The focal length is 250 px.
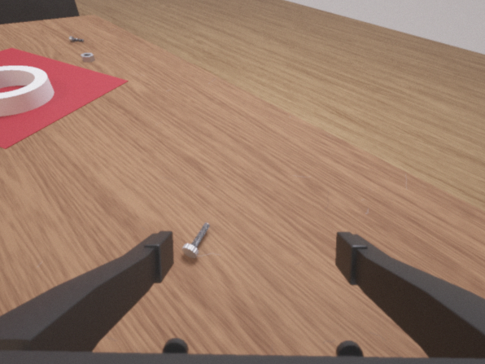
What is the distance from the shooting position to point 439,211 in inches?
11.33

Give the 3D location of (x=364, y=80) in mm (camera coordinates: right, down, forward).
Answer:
(1039, -863, 2166)

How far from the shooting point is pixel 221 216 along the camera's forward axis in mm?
255

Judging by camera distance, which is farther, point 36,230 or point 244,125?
point 244,125

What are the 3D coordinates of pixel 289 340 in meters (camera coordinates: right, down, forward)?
(0.034, 0.113, 0.184)

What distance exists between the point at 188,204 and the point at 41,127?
0.231 m

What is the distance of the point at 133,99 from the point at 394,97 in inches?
85.35

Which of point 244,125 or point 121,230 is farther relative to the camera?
point 244,125

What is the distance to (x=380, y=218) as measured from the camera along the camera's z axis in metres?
0.272

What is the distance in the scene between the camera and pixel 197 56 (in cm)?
220.2

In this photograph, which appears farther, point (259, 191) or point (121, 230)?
point (259, 191)

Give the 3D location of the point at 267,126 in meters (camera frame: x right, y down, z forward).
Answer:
(0.037, -0.082, 0.377)

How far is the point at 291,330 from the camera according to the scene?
188mm

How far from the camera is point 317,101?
1.817m

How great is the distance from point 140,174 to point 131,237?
0.271 feet

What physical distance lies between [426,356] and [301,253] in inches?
4.31

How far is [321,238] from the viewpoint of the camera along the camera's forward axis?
9.74 inches

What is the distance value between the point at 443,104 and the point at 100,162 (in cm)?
248.2

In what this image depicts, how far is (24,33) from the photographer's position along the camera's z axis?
54.8cm

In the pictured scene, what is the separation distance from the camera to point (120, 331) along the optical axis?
0.178 metres

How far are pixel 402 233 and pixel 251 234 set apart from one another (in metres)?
0.157
